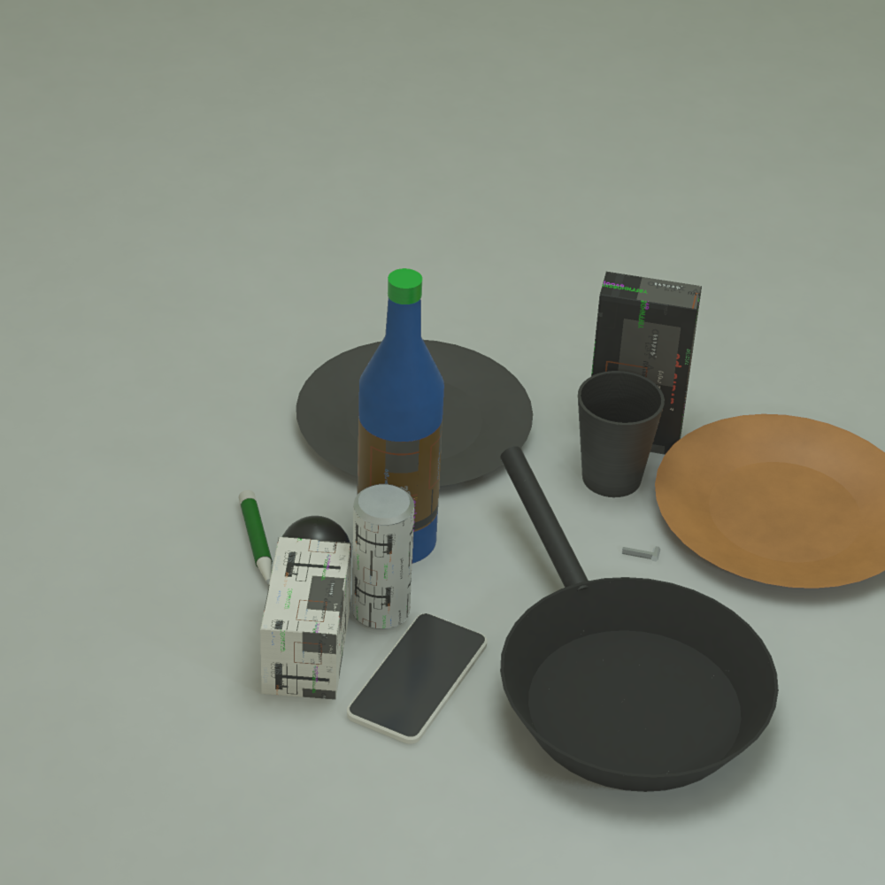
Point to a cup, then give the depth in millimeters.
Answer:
(617, 430), 2054 millimeters

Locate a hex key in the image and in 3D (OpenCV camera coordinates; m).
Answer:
(642, 553), at (0.189, 0.105, 2.052)

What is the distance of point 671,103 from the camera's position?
8.876 ft

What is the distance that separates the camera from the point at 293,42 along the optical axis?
278.7cm

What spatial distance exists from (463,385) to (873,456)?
1.380ft

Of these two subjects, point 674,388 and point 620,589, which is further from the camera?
point 674,388

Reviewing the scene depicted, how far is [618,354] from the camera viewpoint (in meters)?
2.110

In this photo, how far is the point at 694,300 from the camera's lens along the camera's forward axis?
206.9 cm

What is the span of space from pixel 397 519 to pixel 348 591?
0.335ft

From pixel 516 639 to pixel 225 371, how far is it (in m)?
0.511

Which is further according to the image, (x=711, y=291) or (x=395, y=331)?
(x=711, y=291)

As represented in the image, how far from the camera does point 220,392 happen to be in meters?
2.225

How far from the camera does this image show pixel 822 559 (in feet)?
6.749

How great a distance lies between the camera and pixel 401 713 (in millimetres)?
1878

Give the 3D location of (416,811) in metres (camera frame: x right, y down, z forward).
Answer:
(-0.022, 0.306, 1.805)

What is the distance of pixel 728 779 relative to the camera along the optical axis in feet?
6.054

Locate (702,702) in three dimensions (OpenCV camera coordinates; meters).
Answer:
(0.228, 0.228, 1.908)

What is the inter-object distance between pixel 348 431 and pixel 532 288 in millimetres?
325

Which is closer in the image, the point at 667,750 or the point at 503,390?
the point at 667,750
